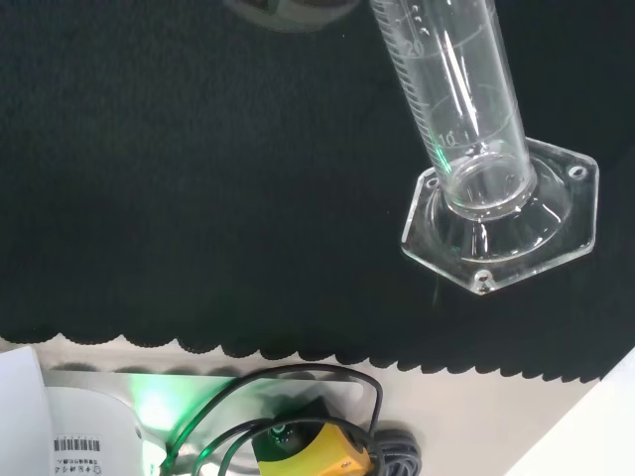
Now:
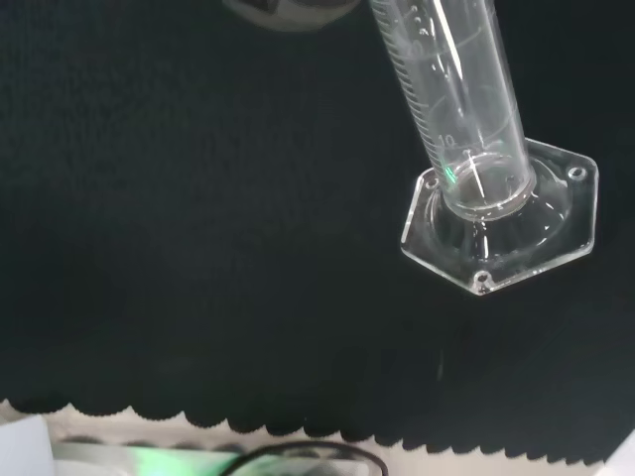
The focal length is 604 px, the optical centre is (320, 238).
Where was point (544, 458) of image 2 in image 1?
[540, 376]
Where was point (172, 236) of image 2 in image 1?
[150, 165]
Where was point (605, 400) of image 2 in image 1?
[603, 320]
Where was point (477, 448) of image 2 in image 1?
[472, 368]
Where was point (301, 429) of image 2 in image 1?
[295, 354]
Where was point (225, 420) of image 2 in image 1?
[219, 347]
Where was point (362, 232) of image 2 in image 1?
[352, 158]
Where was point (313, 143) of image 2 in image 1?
[296, 62]
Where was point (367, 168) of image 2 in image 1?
[356, 88]
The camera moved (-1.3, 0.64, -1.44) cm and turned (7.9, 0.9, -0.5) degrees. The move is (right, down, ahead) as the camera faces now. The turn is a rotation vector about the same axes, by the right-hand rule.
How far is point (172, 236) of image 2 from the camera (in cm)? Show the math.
Match in image 1: (150, 165)
Lens distortion: small
Without the rotation = (150, 165) rotated by (-7.9, -0.9, 0.5) degrees = (141, 247)
Parallax in x = 141 - 172 = -31 px
Pixels from centre = 141 - 320 = -179 px
Depth = (focal length × move right - pixels from centre × move ahead) / parallax = (604 × (-1.3) - (-179) × (-1.44)) / (-31) = (-785.2 - 257.76) / (-31) = -1042.96 / (-31) = 33.6 cm
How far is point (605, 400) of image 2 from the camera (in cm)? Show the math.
Match in image 1: (603, 320)
Lens distortion: small
Without the rotation = (603, 320) rotated by (-7.9, -0.9, 0.5) degrees = (598, 409)
Parallax in y = 409 - 400 = 9 px, too small to triangulate
Depth by eye ≈ 62.6 cm
